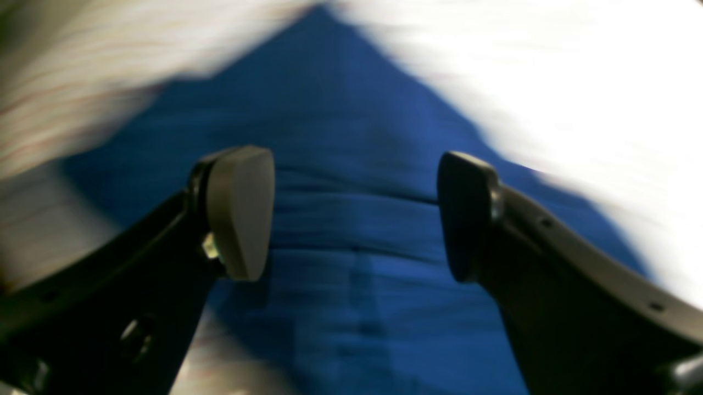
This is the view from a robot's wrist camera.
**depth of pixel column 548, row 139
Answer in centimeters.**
Seen from the camera, pixel column 548, row 139 lies at a depth of 27.3 centimeters.

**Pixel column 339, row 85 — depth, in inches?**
The estimated depth of pixel column 339, row 85 from the camera is 11.6 inches.

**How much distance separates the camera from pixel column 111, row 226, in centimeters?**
Seen from the camera, pixel column 111, row 226 lies at a depth of 26.6 centimeters.

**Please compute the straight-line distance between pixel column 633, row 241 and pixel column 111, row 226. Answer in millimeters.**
From pixel column 633, row 241 to pixel column 111, row 226 it is 450 millimeters.

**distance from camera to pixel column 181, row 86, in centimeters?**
From the lens, pixel column 181, row 86 is about 30.2 centimeters away.

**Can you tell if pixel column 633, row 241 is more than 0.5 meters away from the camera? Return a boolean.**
false

